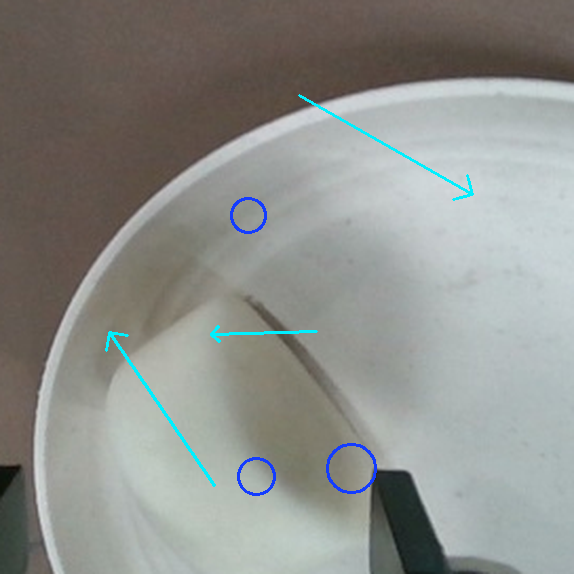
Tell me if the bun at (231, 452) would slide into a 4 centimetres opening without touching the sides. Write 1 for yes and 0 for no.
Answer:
0
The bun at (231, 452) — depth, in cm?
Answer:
Close to 18.3 centimetres.
